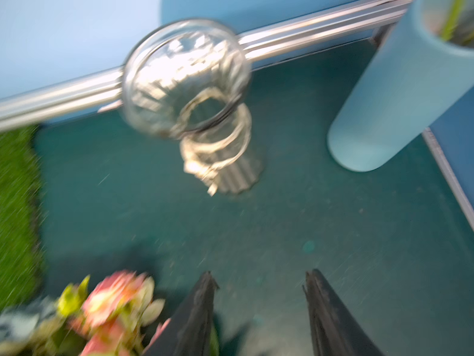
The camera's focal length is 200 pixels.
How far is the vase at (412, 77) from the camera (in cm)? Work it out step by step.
True span: about 8.1 cm
Edge pixels: (381, 43), (444, 112)
Span in the image = sqrt((444 - 381)^2 + (112 - 43)^2) = 93 px
Distance = focal length * true span / span in the image = 200 * 8.1 / 93 = 17.4 cm
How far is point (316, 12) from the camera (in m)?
0.32
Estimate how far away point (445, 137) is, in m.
0.33
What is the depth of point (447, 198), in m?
0.31
